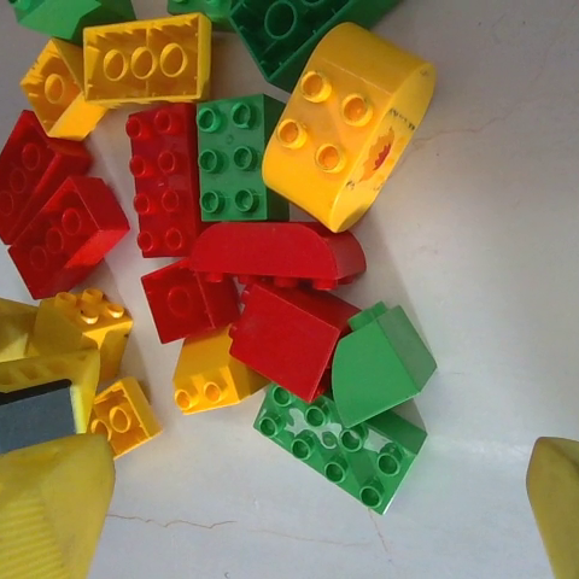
1. How far is it from the fingertips to the red block at (34,162) (inches)? A rough figure will do. Answer in JSON.
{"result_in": 9}
2. From the wrist camera view, is the green brick at (367,458) on the gripper's left side? Answer in JSON.
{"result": false}
